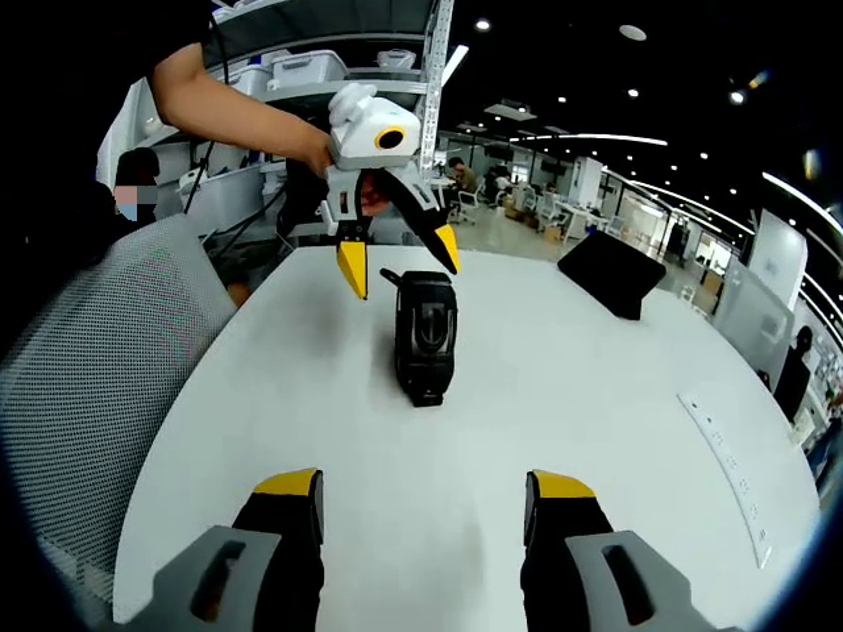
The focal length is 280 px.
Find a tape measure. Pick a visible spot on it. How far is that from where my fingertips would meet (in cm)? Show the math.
Where the fingertips would meet: pixel (433, 462), depth ≈ 12.5 cm
Tape measure: pixel (427, 336), depth ≈ 20.9 cm
Ahead = object depth - fingertip depth = 20.9 - 12.5 = 8.4 cm
Right of the fingertips ≈ -0.3 cm
Down from the fingertips ≈ -6.1 cm
Distance = sqrt(ahead^2 + right^2 + down^2) = sqrt(8.4^2 + (-0.3)^2 + (-6.1)^2) = 10.4 cm
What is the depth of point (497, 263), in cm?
51.7
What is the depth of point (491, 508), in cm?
14.6
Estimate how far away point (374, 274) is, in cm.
42.4
